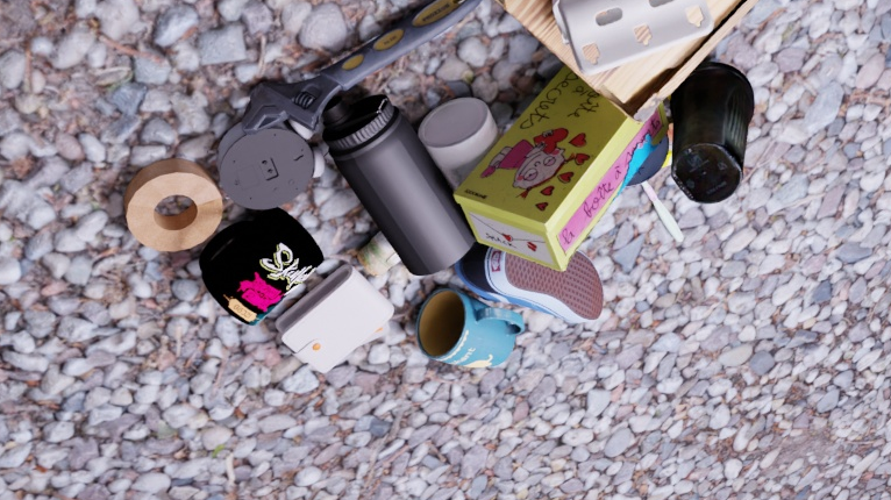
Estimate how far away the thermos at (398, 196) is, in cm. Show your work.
Opposite edges: (349, 105), (457, 261)
Physical span parallel to the image plane ≈ 19.4 cm
Span in the image = √((457 - 349)² + (261 - 105)²) = 190 px
Focal length ≈ 1070 px
Depth = focal length · physical span / span in the image = 1070 · 19.4 / 190 = 109.3 cm
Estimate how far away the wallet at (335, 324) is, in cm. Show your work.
Opposite edges: (294, 354), (375, 288)
Physical span parallel to the image plane ≈ 12.1 cm
Span in the image = √((375 - 294)² + (354 - 288)²) = 104 px
Depth = focal length · physical span / span in the image = 1070 · 12.1 / 104 = 124.5 cm
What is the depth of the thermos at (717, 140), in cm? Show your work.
Opposite edges: (720, 62), (695, 202)
Physical span parallel to the image plane ≈ 15.5 cm
Span in the image = √((720 - 695)² + (202 - 62)²) = 142 px
Depth = focal length · physical span / span in the image = 1070 · 15.5 / 142 = 116.8 cm
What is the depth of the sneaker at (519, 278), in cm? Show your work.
Opposite edges: (457, 276), (603, 291)
Physical span parallel to the image plane ≈ 17.8 cm
Span in the image = √((603 - 457)² + (291 - 276)²) = 147 px
Depth = focal length · physical span / span in the image = 1070 · 17.8 / 147 = 129.6 cm
